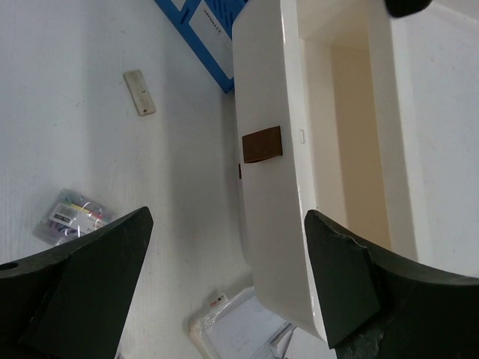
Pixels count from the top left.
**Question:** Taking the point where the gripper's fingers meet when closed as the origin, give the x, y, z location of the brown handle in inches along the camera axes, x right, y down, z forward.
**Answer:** (0.9, -1.7, 2.1)

